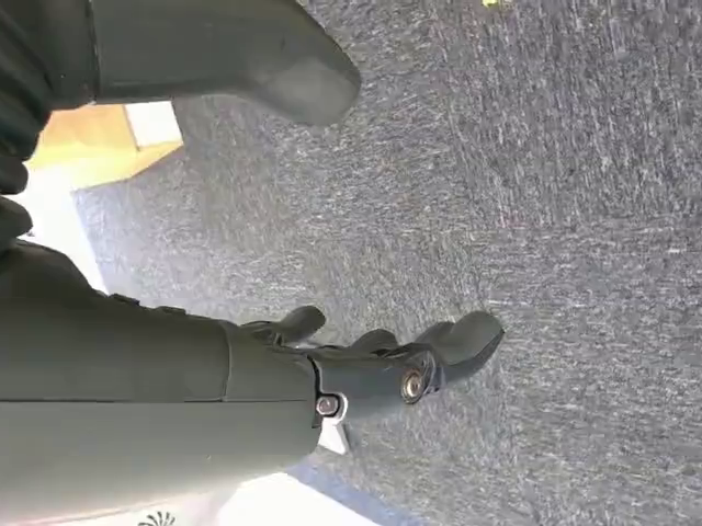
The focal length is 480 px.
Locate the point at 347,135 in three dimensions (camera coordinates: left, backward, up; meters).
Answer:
(0.007, -0.923, 0.248)

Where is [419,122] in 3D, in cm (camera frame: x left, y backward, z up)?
(-11.5, -79.2, 23.6)

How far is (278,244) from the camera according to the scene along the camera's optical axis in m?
1.219

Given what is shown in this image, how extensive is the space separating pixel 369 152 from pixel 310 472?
3.576 feet

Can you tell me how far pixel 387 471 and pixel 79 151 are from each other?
47.42 inches

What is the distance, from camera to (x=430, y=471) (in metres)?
1.087

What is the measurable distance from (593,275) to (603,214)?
93mm

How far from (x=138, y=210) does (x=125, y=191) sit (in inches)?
4.28

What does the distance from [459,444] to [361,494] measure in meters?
0.493

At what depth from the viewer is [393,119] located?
83.1 cm

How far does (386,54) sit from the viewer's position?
79.5 cm

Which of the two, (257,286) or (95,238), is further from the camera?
(95,238)

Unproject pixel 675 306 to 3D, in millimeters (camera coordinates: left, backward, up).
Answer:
(-428, -605, -57)

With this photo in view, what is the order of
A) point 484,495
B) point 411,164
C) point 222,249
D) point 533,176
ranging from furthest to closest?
point 222,249, point 484,495, point 411,164, point 533,176

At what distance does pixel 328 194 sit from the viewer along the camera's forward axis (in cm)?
101.9

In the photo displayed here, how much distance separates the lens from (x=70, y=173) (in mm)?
1491

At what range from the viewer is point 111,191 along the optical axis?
197.8 cm

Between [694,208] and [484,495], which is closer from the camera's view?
[694,208]

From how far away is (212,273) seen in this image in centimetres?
154.5

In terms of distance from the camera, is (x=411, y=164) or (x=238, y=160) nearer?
(x=411, y=164)

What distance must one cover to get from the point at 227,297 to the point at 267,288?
25.4cm

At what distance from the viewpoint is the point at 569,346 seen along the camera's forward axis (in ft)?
2.401

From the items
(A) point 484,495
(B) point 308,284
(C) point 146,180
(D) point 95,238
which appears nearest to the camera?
(A) point 484,495
